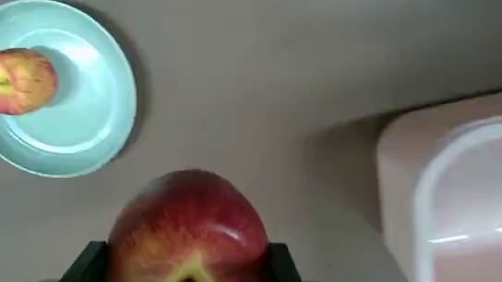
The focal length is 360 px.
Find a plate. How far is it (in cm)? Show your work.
Location: (65, 138)
Edges: (47, 0), (47, 176)
Span in pixels = 176 − 0 = 176 px
True span ≈ 19.9 cm
Distance from the camera = focal length × true span ÷ span in pixels = 360 × 19.9 ÷ 176 = 40.7 cm
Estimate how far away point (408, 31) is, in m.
0.38
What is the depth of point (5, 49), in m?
0.36
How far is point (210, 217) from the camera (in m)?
0.13
